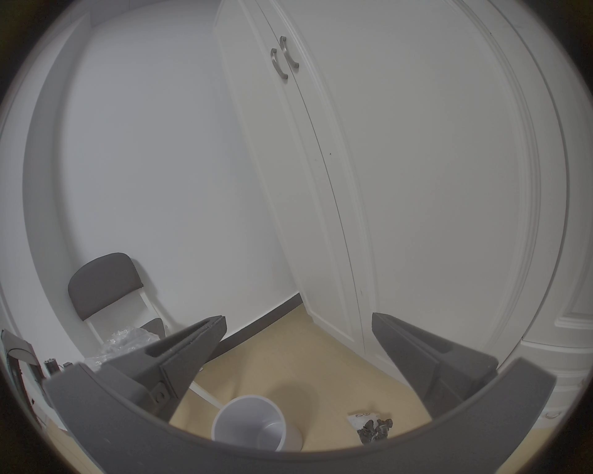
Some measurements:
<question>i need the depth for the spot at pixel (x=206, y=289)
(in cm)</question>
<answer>~74.8 cm</answer>
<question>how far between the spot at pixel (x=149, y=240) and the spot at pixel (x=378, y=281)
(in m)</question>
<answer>~0.918 m</answer>
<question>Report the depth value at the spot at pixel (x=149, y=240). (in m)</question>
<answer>~0.583 m</answer>
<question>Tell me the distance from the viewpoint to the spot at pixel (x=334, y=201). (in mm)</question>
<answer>~351 mm</answer>
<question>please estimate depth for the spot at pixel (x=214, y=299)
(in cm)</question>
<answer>~77.2 cm</answer>
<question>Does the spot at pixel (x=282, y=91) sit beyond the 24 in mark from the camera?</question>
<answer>nope</answer>
